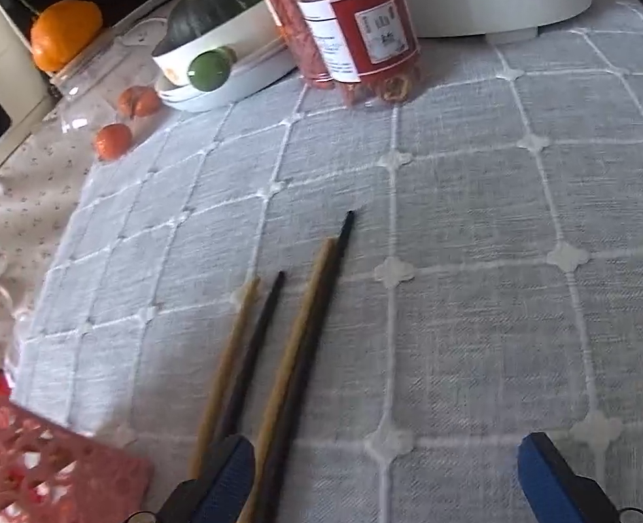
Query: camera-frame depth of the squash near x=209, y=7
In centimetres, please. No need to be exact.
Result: 28
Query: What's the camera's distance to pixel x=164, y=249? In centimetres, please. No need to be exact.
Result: 24
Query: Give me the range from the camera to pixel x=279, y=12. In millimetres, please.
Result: 235
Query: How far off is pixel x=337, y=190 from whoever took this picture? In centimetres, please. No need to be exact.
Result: 21
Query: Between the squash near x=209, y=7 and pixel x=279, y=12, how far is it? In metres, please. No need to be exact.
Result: 0.09
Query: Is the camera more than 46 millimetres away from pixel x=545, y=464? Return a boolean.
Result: true
